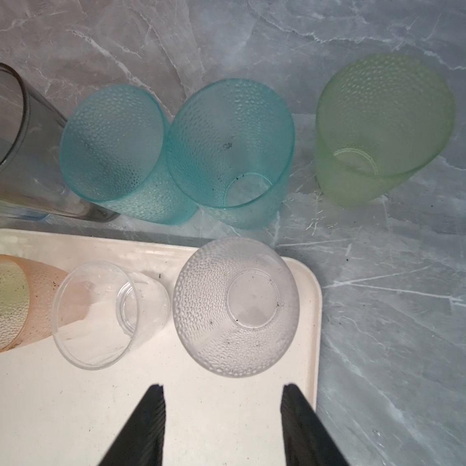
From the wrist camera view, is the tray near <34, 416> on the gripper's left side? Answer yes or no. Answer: Yes.
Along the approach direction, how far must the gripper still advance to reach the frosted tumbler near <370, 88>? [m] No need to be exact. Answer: About 0.16 m.
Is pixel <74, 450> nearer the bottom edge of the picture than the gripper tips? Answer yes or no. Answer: Yes.
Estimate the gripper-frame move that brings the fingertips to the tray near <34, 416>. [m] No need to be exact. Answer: Left by 0.20 m, down by 0.19 m, forward by 0.12 m.
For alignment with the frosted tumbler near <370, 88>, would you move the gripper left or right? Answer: Right.
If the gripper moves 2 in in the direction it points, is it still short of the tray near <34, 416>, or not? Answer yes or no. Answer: Yes.
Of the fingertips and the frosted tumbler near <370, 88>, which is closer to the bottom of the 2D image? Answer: The fingertips.
